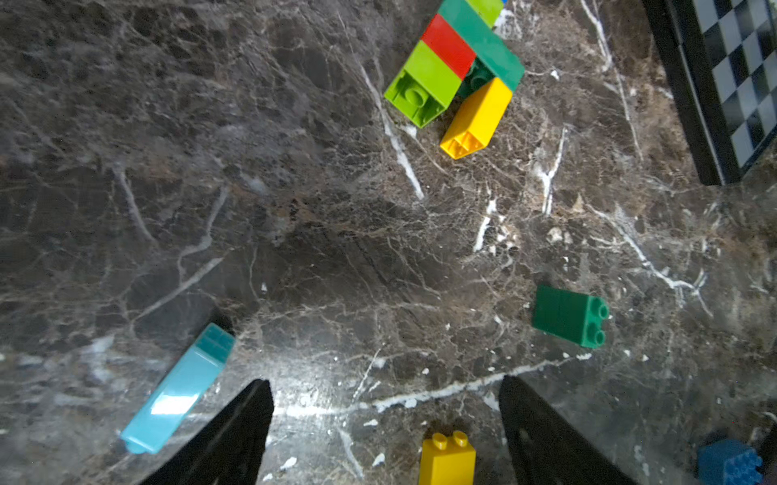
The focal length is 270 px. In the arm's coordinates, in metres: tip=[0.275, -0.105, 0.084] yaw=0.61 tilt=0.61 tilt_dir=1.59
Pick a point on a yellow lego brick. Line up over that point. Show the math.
Yellow lego brick: pixel (481, 112)
Where the gripper would land: (338, 329)
Offset right in the image ≈ 0.076 m
Offset up in the image ≈ 0.119 m
Image right, in the arm's axes = (cos(yaw), sin(yaw)) = (cos(0.61), sin(0.61)) = (0.820, 0.573)
Image up, in the arm's axes = (-sin(yaw), cos(yaw)) = (-0.573, 0.820)
Move = offset right × image right + offset up × image up = 0.076 × (0.820, 0.573) + 0.119 × (-0.573, 0.820) = (-0.006, 0.141) m
New position = tip + move = (0.275, -0.105) + (-0.006, 0.141) = (0.269, 0.036) m
Distance to move = √((-0.006)² + 0.141²) = 0.141 m
Lined up before moving (within 0.02 m)? 0.141 ≥ 0.02, so no
